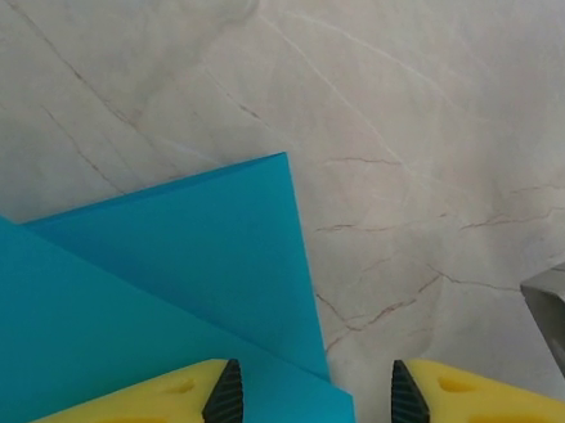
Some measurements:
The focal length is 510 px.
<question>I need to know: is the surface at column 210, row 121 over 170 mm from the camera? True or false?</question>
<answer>False</answer>
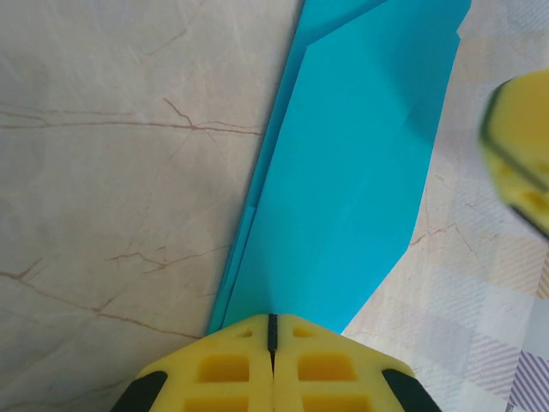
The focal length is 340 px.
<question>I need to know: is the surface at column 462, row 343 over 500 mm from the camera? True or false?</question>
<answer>False</answer>
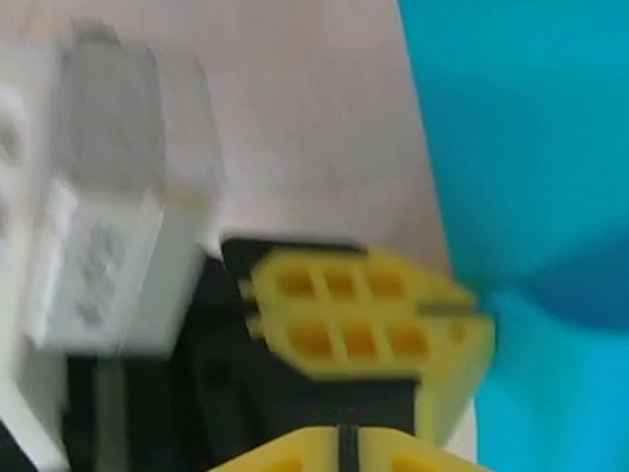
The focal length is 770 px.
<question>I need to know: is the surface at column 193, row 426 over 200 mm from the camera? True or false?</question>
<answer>False</answer>
